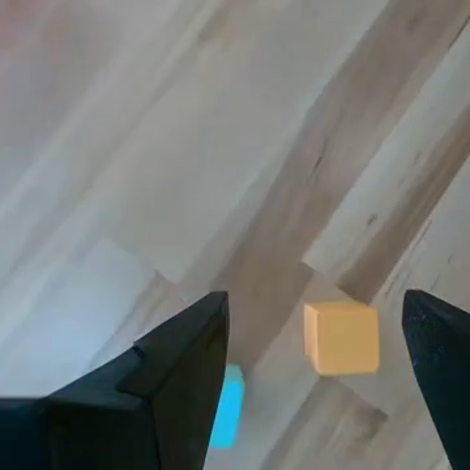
[request] Is the orange cube at pixel (340, 338) within a radius of 20 centimeters around the gripper fingertips?
[reply] yep
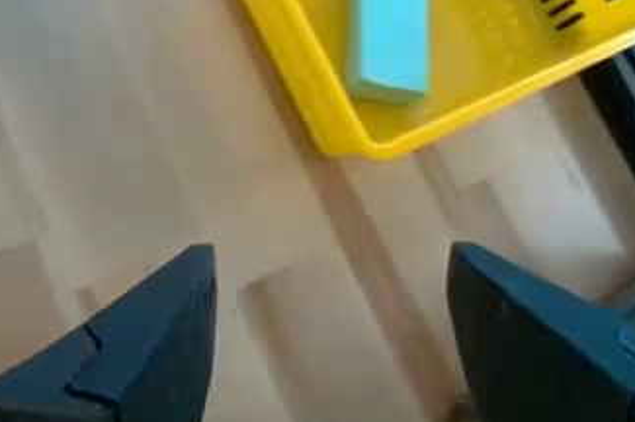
[request] Is the teal bar within a radius of 30 centimeters around the gripper fingertips?
[reply] yep
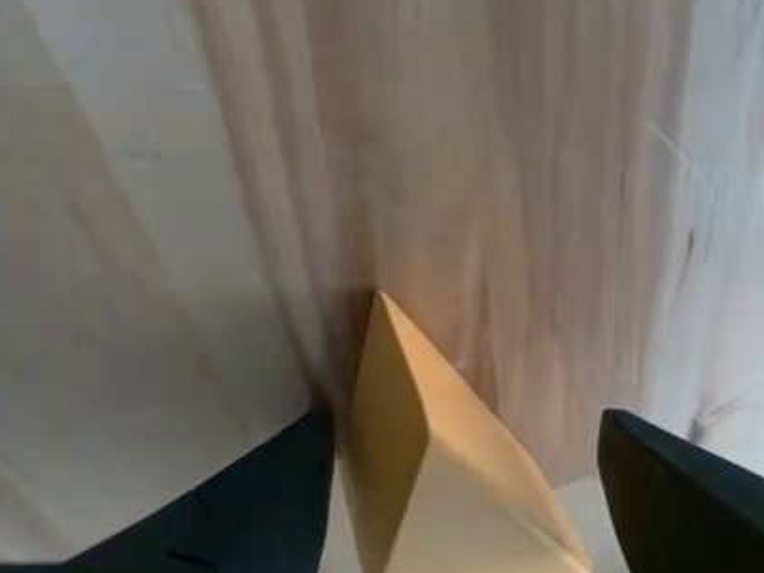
[request] Is the small tan-orange block at pixel (441, 471) within a radius of 7.4 centimeters around the gripper fingertips?
[reply] yep
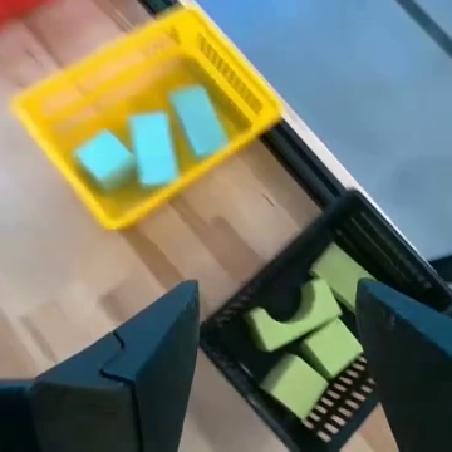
[request] Is the black bin at pixel (301, 338) within a radius of 10 centimeters around the gripper fingertips?
[reply] nope
